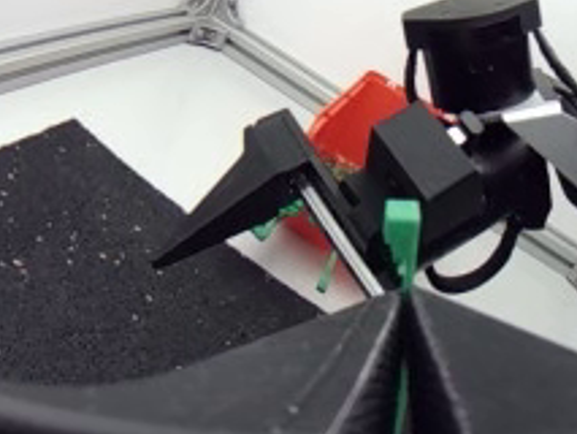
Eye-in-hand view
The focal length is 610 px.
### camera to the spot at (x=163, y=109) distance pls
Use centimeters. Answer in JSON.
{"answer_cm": 69.6}

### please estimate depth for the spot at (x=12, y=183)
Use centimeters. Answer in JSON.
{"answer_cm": 48.4}

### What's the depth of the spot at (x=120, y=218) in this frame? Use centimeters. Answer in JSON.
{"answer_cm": 51.4}

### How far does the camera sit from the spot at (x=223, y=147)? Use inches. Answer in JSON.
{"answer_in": 27.1}

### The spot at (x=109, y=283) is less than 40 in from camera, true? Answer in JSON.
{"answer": true}

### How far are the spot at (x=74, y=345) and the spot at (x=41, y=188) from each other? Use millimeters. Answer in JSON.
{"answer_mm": 159}

